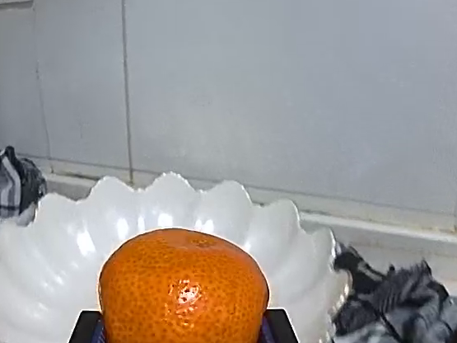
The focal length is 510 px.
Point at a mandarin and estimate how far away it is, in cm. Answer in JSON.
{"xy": [184, 307], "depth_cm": 10.5}
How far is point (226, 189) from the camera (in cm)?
48.4
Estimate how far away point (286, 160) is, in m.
0.477
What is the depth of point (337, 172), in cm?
46.3
